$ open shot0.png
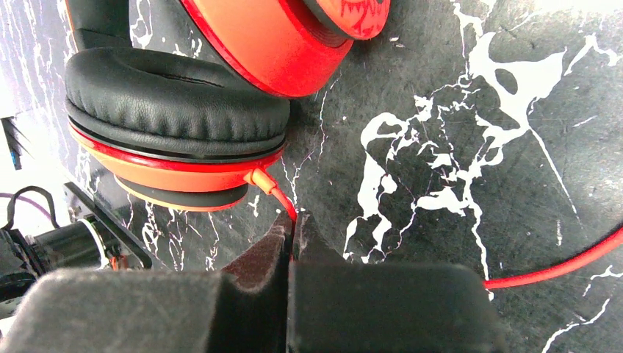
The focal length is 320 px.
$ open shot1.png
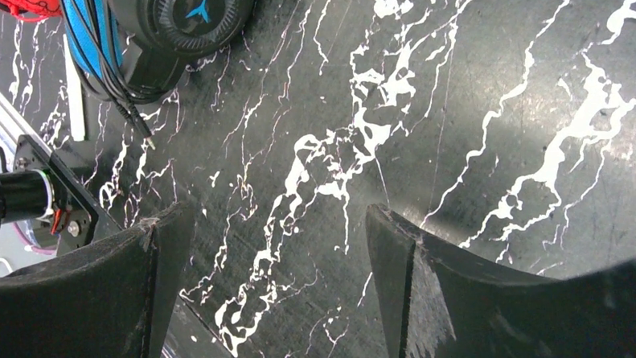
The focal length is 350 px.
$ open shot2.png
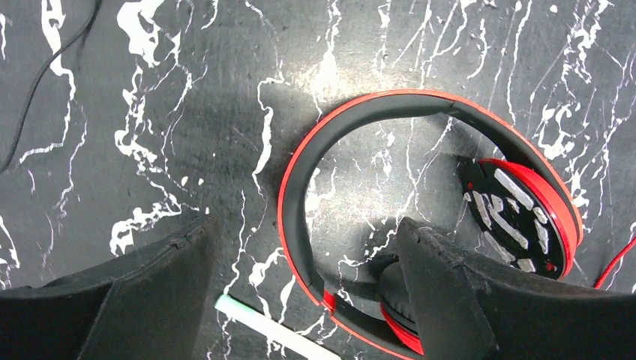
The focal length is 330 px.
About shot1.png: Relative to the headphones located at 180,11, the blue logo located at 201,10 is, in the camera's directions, 11 millimeters to the right, 5 millimeters up and 8 millimeters forward.
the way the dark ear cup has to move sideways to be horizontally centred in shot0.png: right.
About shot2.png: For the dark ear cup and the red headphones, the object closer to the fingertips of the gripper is the dark ear cup.
